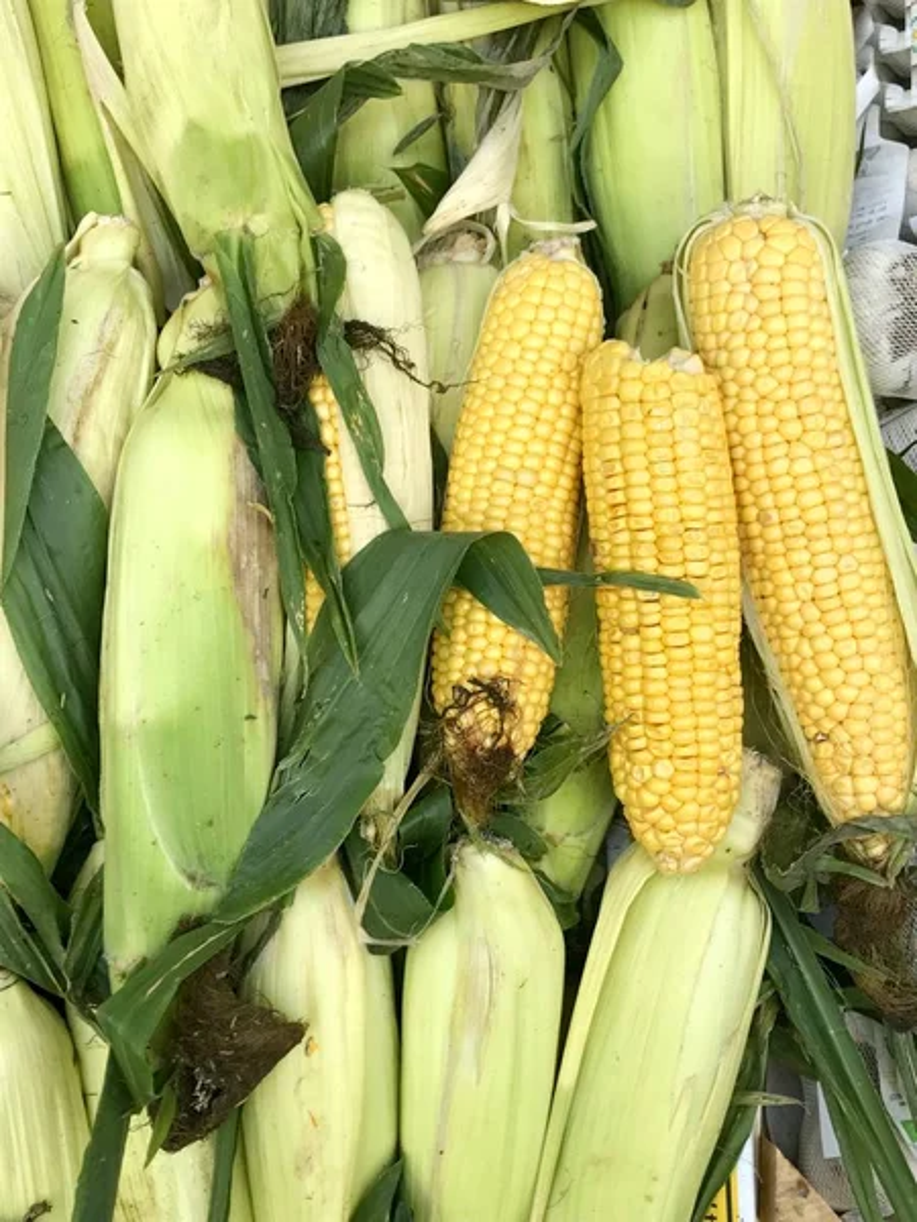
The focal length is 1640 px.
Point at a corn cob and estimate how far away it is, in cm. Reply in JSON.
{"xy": [392, 406], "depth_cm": 53.7}
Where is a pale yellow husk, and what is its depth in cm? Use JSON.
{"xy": [657, 1029], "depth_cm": 55.0}
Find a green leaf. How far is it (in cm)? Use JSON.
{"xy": [265, 420], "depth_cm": 51.1}
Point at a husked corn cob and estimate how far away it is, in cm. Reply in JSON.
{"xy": [514, 497], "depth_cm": 52.6}
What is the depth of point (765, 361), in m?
0.528
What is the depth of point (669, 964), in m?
0.552
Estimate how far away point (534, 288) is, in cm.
53.5
